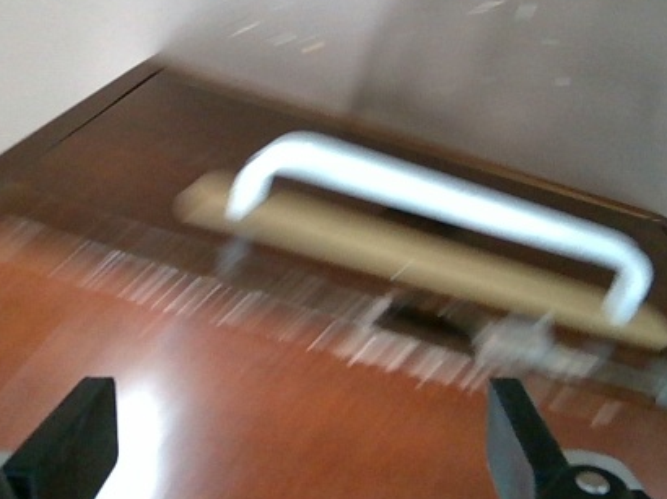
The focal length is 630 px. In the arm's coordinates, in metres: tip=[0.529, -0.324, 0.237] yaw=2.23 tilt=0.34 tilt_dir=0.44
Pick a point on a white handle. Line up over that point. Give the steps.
White handle: pixel (314, 158)
Where the gripper would land: (321, 300)
Offset right in the picture ≈ -0.006 m
Offset up in the picture ≈ 0.033 m
Picture right, in the arm's axes = (cos(yaw), sin(yaw)) = (cos(2.23), sin(2.23)) = (-0.612, 0.790)
Picture up, in the arm's axes = (-sin(yaw), cos(yaw)) = (-0.790, -0.612)
Move = offset right × picture right + offset up × picture up = -0.006 × (-0.612, 0.790) + 0.033 × (-0.790, -0.612) = (-0.022, -0.025) m
Target = tip + move = (0.529, -0.324) + (-0.022, -0.025) = (0.507, -0.349) m
Distance to move = √((-0.022)² + (-0.025)²) = 0.033 m
Lined up before the move (within 0.02 m)? 0.033 ≥ 0.02, so no
